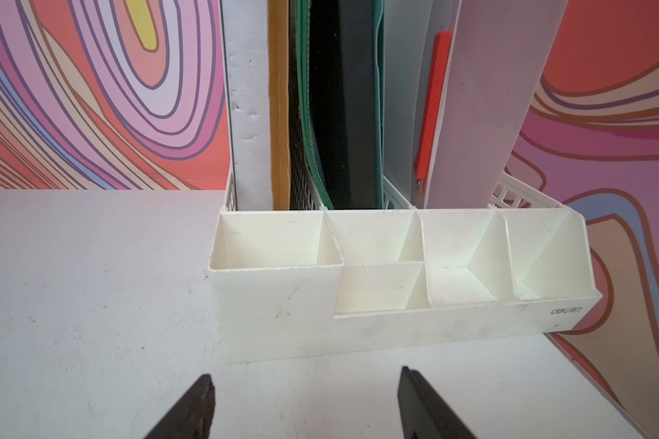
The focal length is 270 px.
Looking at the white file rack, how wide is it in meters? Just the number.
0.112

